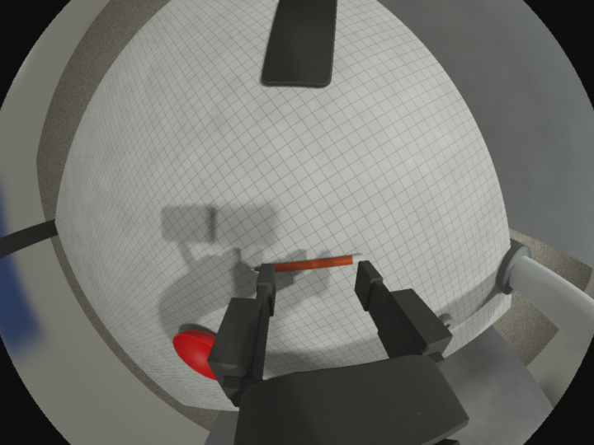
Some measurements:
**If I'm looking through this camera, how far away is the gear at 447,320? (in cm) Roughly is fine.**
Roughly 20 centimetres.

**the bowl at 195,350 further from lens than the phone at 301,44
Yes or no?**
Yes.

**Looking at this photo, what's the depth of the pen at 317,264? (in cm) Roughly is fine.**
Roughly 21 centimetres.

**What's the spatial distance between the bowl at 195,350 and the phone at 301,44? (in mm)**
Roughly 506 millimetres.

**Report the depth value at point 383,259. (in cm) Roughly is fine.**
Roughly 21 centimetres.

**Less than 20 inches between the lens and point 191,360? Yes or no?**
Yes.

